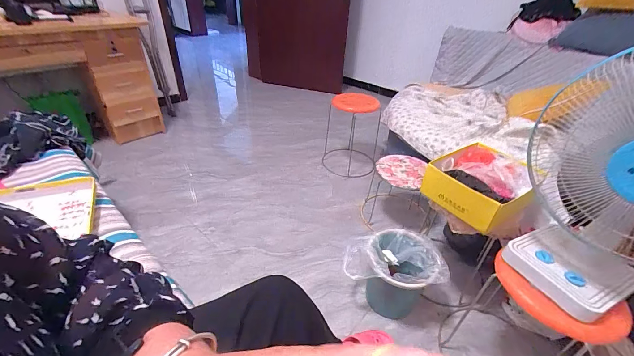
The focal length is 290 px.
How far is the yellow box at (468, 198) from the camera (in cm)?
100.2
